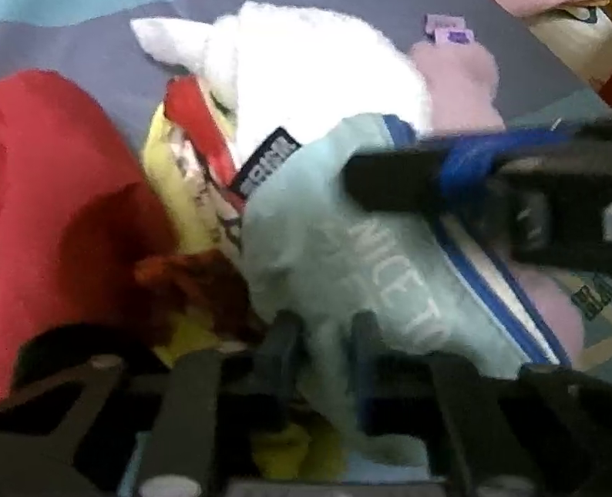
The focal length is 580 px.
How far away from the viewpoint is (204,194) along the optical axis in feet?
0.600

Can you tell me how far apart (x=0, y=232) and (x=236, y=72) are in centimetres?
10.1

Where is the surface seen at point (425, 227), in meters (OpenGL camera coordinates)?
(0.031, 0.005, -0.145)

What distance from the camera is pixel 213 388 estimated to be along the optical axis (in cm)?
8.6

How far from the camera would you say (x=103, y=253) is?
6.01 inches

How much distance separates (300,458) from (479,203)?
9.8 centimetres

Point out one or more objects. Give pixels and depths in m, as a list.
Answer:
- red cloth (0,212): 0.146 m
- pink plush (462,81): 0.195 m
- mint-green pouch (362,258): 0.148 m

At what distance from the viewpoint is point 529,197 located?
9.1 centimetres

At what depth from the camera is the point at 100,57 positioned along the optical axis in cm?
26.8

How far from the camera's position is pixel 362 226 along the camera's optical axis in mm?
151

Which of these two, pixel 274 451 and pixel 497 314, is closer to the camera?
pixel 497 314

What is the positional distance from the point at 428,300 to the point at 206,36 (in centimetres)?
14.7

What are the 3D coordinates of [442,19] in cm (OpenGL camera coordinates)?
(5.3, 9.0, -20.9)

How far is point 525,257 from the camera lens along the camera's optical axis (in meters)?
0.095

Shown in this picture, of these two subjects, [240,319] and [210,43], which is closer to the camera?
[240,319]

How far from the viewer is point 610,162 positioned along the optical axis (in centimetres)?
8.3

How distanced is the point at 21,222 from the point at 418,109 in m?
0.130

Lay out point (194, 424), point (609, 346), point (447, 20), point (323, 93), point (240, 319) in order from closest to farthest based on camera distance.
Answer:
1. point (194, 424)
2. point (240, 319)
3. point (323, 93)
4. point (447, 20)
5. point (609, 346)
